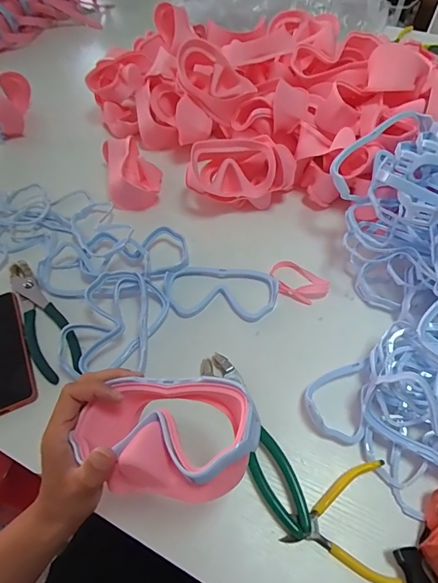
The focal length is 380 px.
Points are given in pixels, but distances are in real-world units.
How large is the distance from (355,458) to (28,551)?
318 mm

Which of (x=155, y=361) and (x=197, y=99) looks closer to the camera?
(x=155, y=361)

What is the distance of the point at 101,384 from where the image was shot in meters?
0.314

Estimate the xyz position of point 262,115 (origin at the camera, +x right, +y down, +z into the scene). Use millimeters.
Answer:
(68, -272, 584)

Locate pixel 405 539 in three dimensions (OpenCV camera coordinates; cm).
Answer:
(18.0, 24.0, 36.5)

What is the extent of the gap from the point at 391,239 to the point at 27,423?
512 mm

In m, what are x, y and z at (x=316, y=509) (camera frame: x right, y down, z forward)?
(0.096, 0.215, 0.373)

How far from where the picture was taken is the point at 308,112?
0.593 metres

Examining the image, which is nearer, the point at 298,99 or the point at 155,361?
the point at 155,361

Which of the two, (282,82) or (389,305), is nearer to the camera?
(389,305)

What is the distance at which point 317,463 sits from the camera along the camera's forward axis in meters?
0.415

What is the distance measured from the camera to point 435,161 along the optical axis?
17.45 inches

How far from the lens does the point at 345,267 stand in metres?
0.544

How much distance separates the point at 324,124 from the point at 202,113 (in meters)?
0.193

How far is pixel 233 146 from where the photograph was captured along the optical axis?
561 millimetres

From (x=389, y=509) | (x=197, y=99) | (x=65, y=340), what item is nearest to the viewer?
(x=389, y=509)

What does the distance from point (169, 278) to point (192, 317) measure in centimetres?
6.4

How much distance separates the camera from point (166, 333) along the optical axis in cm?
49.3

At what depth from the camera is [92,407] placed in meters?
0.322

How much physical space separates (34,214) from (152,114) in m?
0.274

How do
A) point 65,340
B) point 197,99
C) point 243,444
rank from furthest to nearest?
1. point 197,99
2. point 65,340
3. point 243,444

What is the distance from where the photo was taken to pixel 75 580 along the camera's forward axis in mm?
469

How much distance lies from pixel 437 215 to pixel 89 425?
1.380ft
